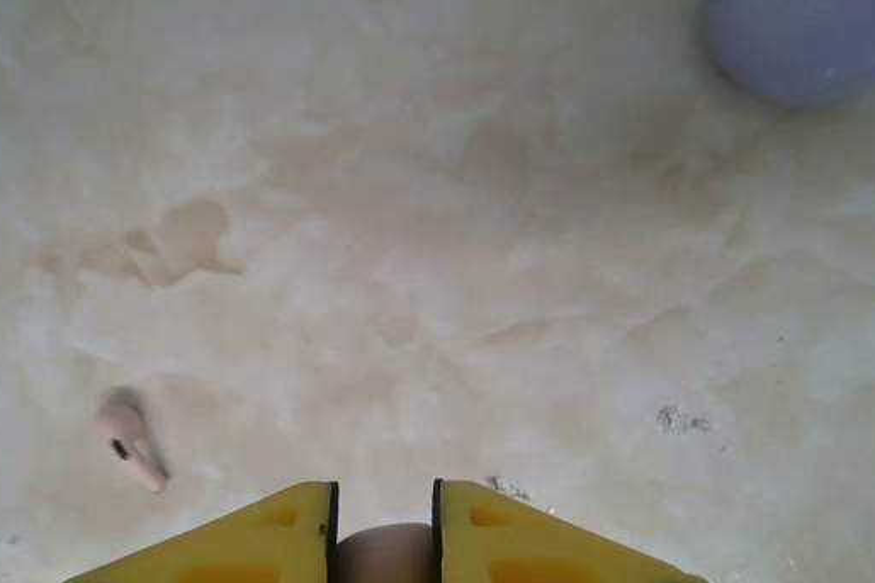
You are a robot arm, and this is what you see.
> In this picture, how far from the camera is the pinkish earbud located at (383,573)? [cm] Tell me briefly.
Looks like 8.9 centimetres.
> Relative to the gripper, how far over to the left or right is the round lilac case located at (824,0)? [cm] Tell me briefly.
Probably 10.5 centimetres right.
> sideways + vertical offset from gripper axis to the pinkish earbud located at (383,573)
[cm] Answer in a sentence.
Shift 0.1 centimetres left and 0.4 centimetres down.
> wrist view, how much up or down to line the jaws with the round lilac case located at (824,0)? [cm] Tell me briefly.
Approximately 6.1 centimetres up.
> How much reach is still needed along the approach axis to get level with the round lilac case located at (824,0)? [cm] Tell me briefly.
About 10.0 centimetres.
